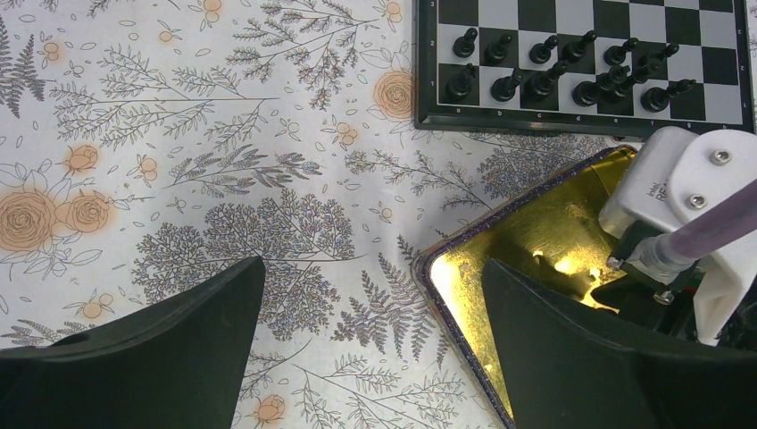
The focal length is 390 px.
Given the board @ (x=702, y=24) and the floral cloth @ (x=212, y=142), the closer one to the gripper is the floral cloth.
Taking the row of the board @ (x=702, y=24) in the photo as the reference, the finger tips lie below it.
